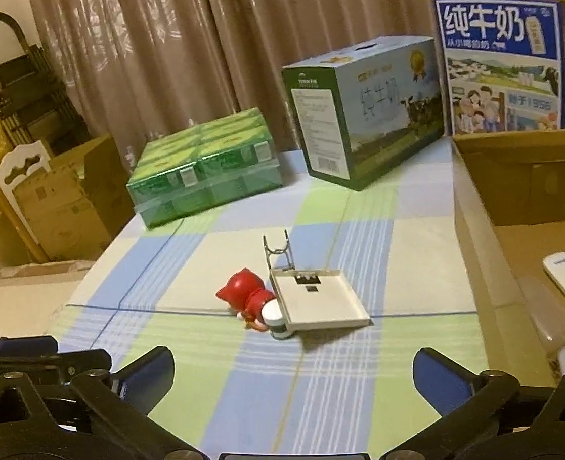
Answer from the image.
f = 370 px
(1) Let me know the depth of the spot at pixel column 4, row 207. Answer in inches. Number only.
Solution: 47.7
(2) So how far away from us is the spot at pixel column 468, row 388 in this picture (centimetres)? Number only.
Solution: 8.6
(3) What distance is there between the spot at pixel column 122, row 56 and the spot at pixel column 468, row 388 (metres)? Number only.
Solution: 1.889
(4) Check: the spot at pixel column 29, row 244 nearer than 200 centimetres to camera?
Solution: Yep.
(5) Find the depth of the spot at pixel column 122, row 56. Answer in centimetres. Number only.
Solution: 155.3
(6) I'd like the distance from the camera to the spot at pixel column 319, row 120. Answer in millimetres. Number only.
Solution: 571
